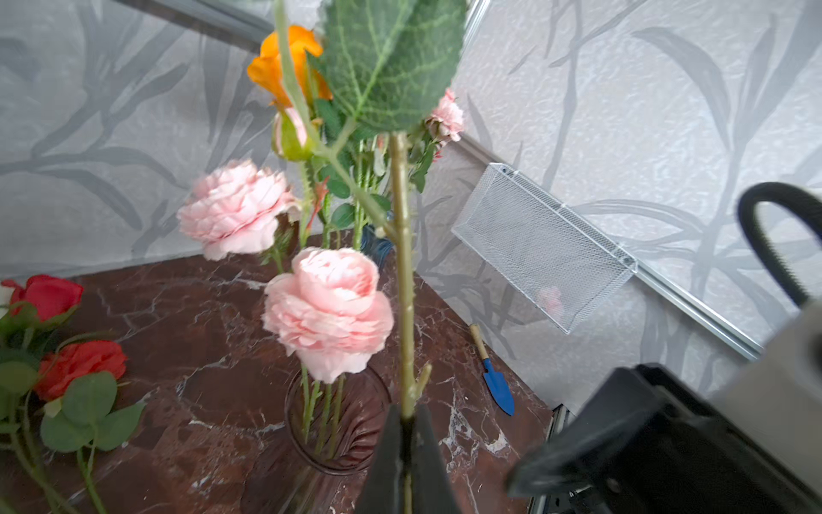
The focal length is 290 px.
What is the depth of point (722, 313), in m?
0.548
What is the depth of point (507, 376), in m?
0.732
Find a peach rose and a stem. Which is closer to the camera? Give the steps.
Peach rose: pixel (329, 315), depth ≈ 15.2 cm
Stem: pixel (81, 464), depth ≈ 29.7 cm
Compare the depths: 15.2 < 29.7
Answer: peach rose
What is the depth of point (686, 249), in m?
0.563
